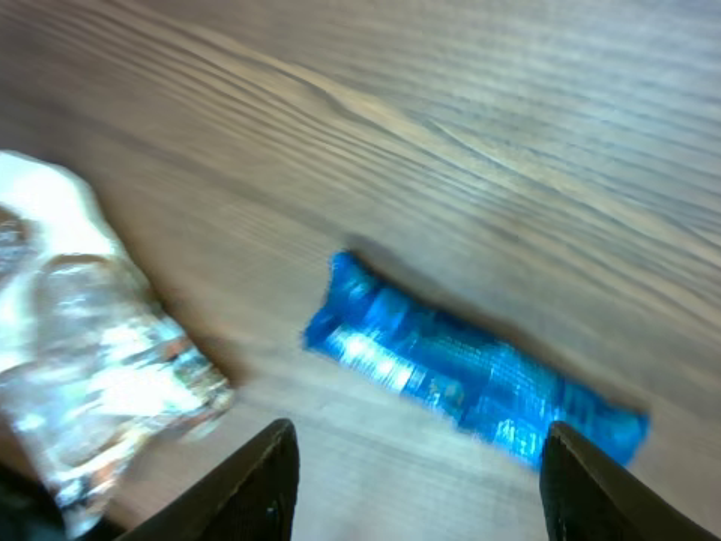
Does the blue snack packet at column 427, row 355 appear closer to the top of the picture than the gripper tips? Yes.
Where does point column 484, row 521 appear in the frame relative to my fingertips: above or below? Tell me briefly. Point column 484, row 521 appears below the fingertips in the frame.
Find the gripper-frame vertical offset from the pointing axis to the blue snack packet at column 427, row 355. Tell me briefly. You'd move 8 centimetres down.
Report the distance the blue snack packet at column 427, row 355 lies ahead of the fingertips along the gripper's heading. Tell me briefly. Close to 15 centimetres.
